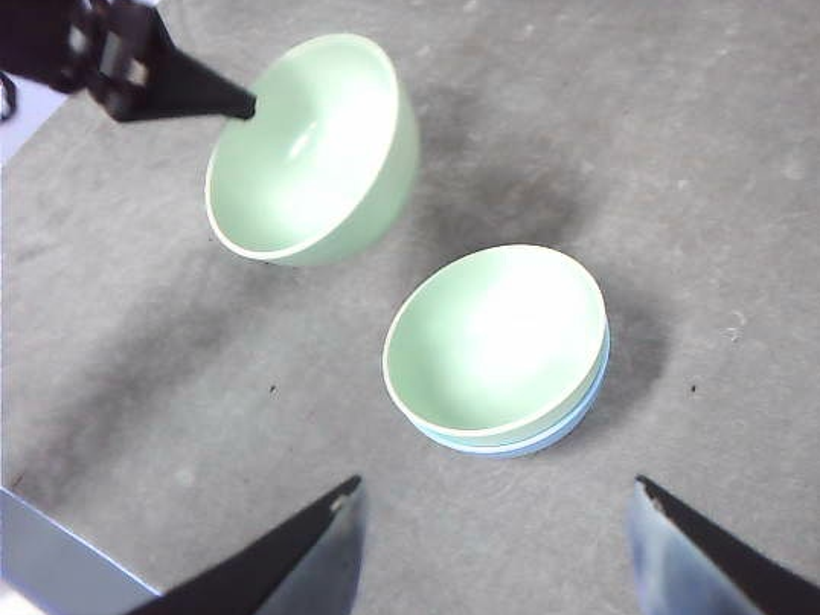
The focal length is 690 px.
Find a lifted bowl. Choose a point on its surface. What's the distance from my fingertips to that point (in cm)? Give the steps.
Where the fingertips would meet: at (505, 526), depth ≈ 12.3 cm
Lifted bowl: at (311, 150), depth ≈ 46.3 cm
Ahead = object depth − fingertip depth = 46.3 − 12.3 = 34.0 cm
Right of the fingertips ≈ -12.7 cm
Down from the fingertips ≈ -17.1 cm
Distance = √(ahead² + right² + down²) = √(34.0² + (-12.7)² + (-17.1)²) = 40.1 cm
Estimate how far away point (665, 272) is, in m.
0.471
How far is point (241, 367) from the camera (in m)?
0.527
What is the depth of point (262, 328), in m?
0.541
